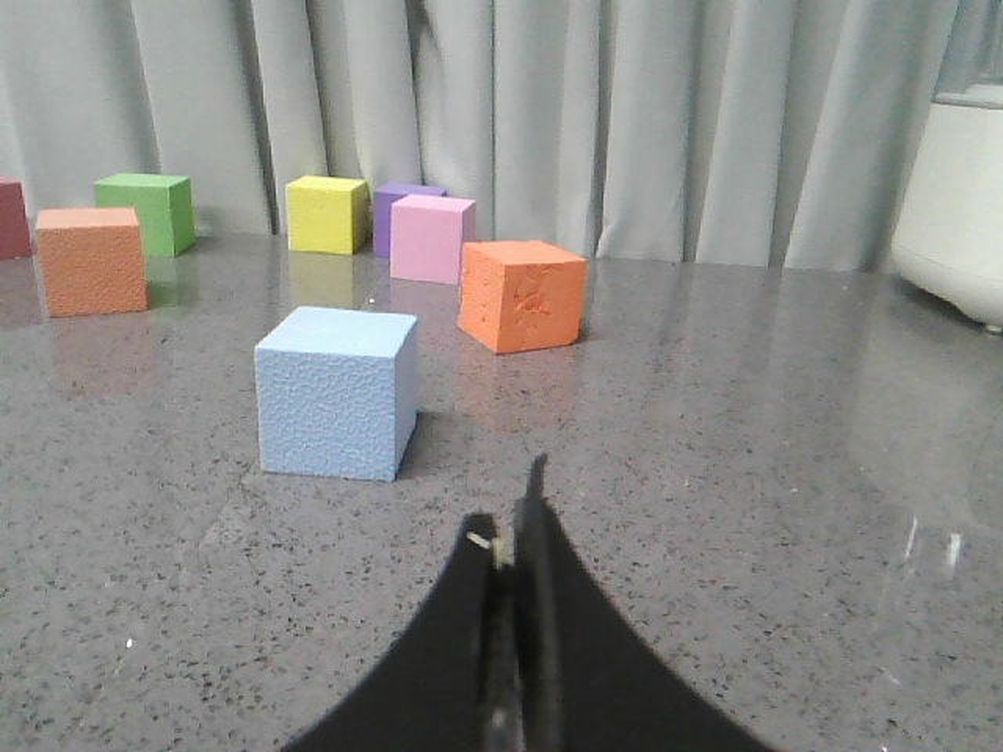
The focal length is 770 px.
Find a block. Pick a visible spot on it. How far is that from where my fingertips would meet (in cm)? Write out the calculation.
Where the fingertips would meet: at (516, 569), depth ≈ 11.7 cm
Block: at (336, 372), depth ≈ 32.7 cm
Forward = object depth − fingertip depth = 32.7 − 11.7 = 21.0 cm
Right of the fingertips ≈ -7.1 cm
Down from the fingertips ≈ -2.6 cm
Total distance = √(forward² + right² + down²) = √(21.0² + (-7.1)² + (-2.6)²) = 22.3 cm
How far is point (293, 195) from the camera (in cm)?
70.1
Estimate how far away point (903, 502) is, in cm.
35.4
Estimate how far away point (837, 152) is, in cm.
72.8
